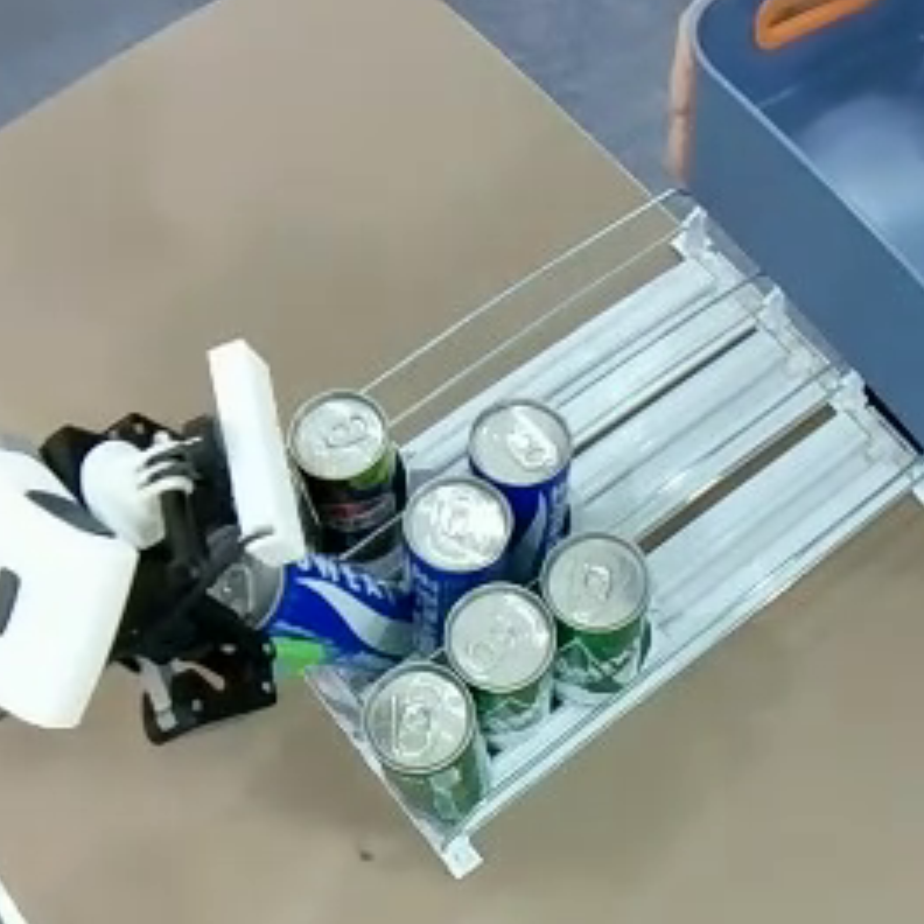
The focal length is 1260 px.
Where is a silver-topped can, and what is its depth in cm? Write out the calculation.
Position in the image: (498, 642)
Endpoints: (465, 679), (553, 637)
Span in the image = sqrt((553 - 465)**2 + (679 - 637)**2) = 98 px
True span ~ 4.5 cm
Depth = focal length * true span / span in the image = 1260 * 4.5 / 98 = 57.9 cm
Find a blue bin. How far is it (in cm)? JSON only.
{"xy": [866, 85], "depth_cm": 62.0}
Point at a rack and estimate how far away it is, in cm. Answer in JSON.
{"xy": [733, 449], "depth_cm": 76.1}
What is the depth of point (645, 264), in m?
0.807
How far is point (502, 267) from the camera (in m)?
0.805
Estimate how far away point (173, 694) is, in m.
0.483
